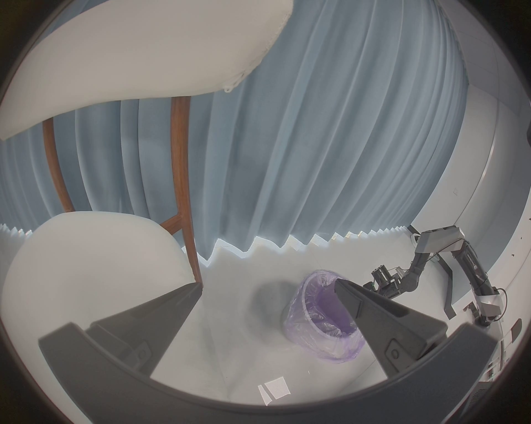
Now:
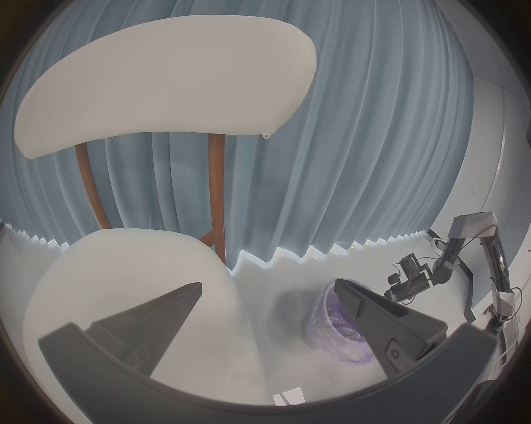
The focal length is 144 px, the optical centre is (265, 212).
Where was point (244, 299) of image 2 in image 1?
[220, 290]
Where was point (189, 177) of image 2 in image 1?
[158, 157]
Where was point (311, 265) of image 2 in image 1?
[291, 255]
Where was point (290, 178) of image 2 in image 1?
[269, 162]
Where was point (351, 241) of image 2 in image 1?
[332, 232]
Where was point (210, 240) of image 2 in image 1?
[175, 225]
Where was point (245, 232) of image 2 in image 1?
[221, 220]
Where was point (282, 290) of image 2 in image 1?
[260, 281]
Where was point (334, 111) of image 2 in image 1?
[321, 95]
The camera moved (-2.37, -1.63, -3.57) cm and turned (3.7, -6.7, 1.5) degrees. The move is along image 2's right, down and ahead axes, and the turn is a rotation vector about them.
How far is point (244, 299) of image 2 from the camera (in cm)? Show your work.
Same point in image 1: (220, 290)
Lens distortion: too large to triangulate
Estimated depth ≈ 56.0 cm
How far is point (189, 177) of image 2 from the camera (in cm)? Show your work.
Same point in image 1: (158, 157)
Lens distortion: too large to triangulate
Estimated depth ≈ 38.3 cm
